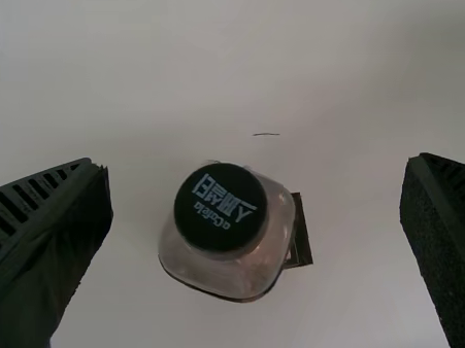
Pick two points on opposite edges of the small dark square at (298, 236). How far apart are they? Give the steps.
True size ~ 5.9 cm
Edges: (298, 193), (298, 267)
Size in the image = 267 - 193 = 74 px
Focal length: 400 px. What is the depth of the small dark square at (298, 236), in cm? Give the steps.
Depth = focal length * true size / size in the image = 400 * 5.9 / 74 = 31.9 cm
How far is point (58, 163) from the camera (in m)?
0.337
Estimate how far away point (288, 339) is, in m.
0.294
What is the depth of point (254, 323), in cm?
29.7
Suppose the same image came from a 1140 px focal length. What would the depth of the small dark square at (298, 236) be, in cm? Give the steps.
Depth = focal length * true size / size in the image = 1140 * 5.9 / 74 = 90.9 cm
